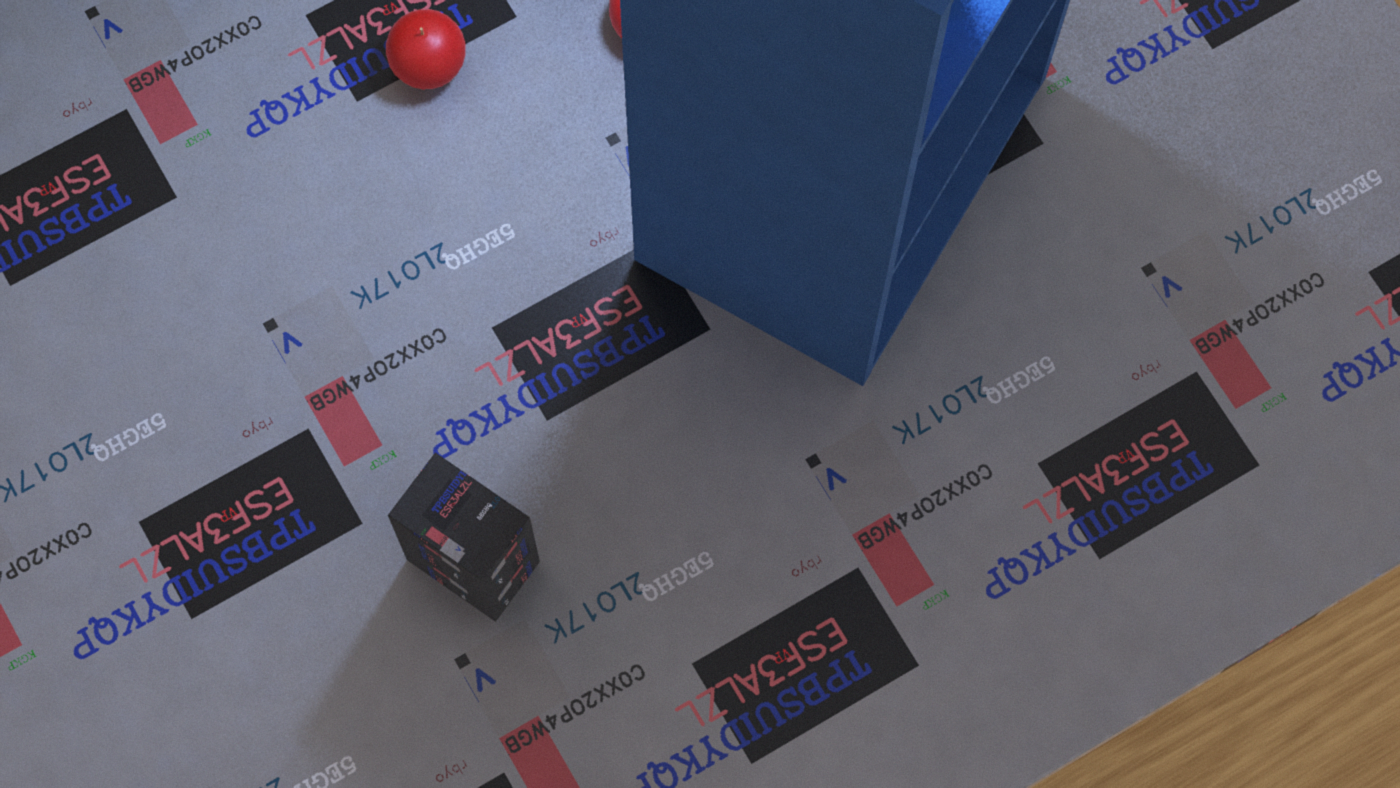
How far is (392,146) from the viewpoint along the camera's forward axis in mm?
2323

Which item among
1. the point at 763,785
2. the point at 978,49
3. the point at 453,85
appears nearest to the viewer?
the point at 978,49

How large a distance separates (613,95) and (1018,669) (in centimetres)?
60.2

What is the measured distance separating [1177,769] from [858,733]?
91.5cm

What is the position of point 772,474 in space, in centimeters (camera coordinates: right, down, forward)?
(6.0, 6.7, 223.9)

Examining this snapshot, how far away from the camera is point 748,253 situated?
2.12 meters

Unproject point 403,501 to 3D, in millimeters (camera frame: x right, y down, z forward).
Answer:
(-228, 83, 2077)

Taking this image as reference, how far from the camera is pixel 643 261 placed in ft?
7.49

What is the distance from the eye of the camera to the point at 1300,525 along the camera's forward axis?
7.312 ft

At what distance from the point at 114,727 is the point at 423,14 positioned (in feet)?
2.12

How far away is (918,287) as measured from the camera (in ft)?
7.46

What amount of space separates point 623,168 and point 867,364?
287mm

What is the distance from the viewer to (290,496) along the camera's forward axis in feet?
7.32

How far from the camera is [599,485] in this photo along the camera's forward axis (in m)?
2.24

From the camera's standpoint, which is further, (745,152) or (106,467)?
(106,467)

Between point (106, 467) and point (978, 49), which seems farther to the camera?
point (106, 467)

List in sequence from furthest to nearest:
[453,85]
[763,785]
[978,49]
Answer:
[453,85] > [763,785] > [978,49]

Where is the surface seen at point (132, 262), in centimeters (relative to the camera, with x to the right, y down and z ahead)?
(-48.0, -11.1, 229.1)

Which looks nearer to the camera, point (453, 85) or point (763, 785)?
point (763, 785)

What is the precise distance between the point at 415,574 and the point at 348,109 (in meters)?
0.42

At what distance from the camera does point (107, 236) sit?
2298 millimetres

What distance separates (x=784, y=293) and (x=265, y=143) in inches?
19.26

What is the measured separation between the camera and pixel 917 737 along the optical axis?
2.18 metres
